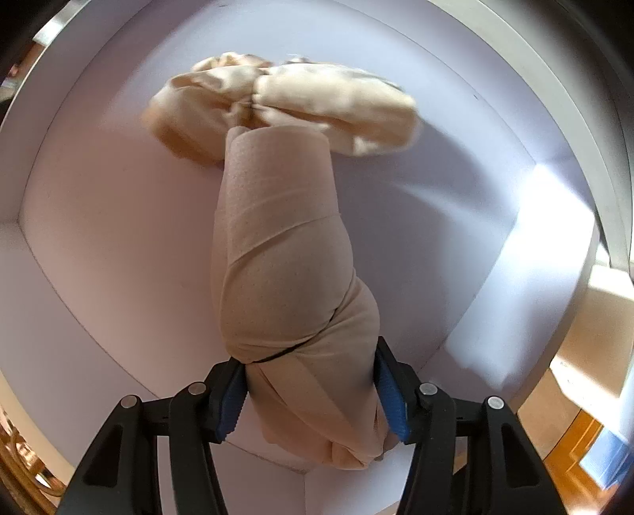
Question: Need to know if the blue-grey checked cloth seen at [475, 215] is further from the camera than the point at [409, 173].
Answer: Not visible

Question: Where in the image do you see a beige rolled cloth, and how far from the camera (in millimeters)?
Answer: [285, 277], 80 millimetres

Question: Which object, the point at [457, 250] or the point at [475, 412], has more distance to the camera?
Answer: point at [457, 250]

